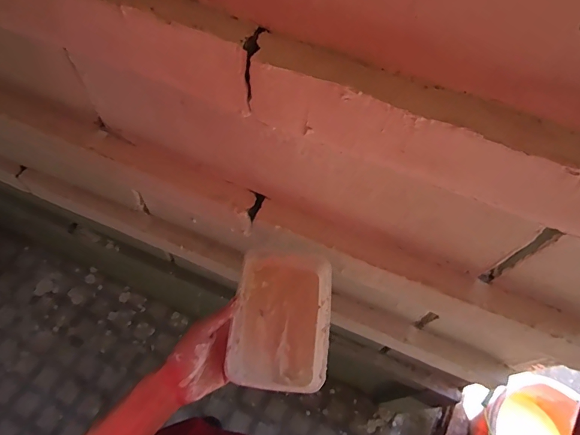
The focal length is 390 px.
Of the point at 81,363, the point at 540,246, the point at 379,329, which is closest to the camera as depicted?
the point at 540,246

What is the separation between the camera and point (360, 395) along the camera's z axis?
1473mm

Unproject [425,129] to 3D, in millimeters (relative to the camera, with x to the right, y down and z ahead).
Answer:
(111, -72, 324)

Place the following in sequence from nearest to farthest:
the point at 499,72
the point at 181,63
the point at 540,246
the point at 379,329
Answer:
the point at 499,72 → the point at 181,63 → the point at 540,246 → the point at 379,329

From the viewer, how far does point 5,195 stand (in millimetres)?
1484

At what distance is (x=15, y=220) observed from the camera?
5.109 feet

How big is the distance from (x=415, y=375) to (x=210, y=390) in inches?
28.65

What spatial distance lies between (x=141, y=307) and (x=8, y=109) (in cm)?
100.1

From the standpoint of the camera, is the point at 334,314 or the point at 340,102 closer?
the point at 340,102

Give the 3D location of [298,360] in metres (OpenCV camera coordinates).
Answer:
(0.011, 0.175, 0.481)

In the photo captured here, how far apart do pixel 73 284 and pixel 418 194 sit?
152.1 centimetres

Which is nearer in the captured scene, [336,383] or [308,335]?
[308,335]

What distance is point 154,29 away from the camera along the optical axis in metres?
0.367

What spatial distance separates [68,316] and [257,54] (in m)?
1.508

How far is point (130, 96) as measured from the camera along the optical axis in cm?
52.7

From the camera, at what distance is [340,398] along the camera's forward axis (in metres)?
1.480

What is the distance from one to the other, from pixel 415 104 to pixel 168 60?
10.18 inches

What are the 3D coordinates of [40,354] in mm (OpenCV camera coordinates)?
(-903, 495, 1425)

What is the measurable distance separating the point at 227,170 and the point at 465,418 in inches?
37.60

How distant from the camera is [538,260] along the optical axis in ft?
1.515

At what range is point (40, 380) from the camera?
1383 millimetres

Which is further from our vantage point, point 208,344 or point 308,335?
point 308,335

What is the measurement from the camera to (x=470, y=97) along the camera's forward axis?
32.5 cm
